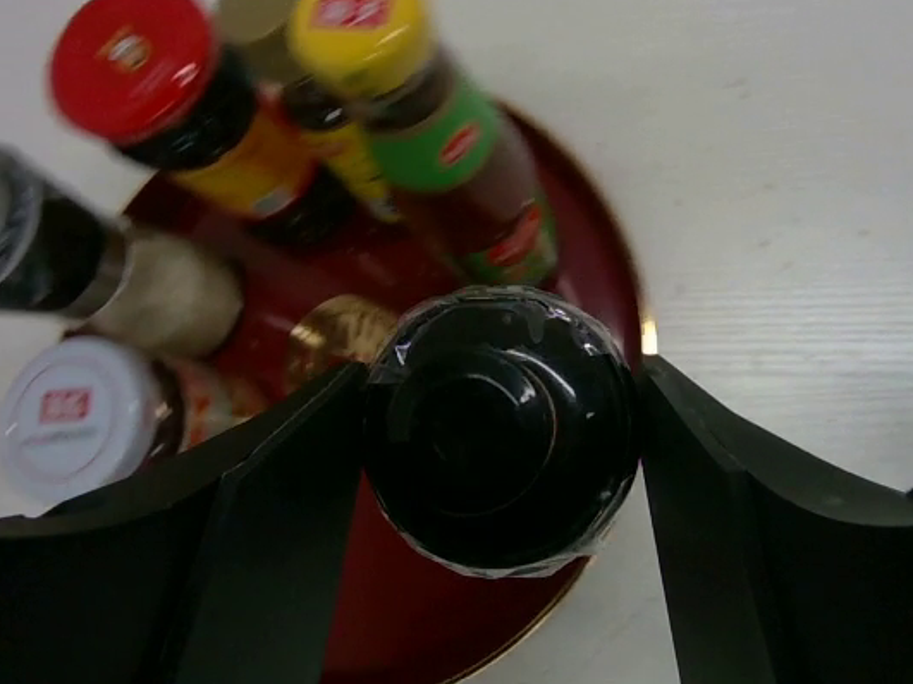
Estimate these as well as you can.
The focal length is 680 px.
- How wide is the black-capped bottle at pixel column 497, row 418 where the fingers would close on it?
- 2.1 inches wide.
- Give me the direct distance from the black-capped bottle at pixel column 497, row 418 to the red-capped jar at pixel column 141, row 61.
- 7.9 inches
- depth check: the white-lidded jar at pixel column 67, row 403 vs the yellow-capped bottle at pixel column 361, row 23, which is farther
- I'd go with the white-lidded jar.
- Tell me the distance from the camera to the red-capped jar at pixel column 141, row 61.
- Its depth is about 9.4 inches.
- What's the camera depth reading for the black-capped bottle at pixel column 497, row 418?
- 5.0 inches from the camera.
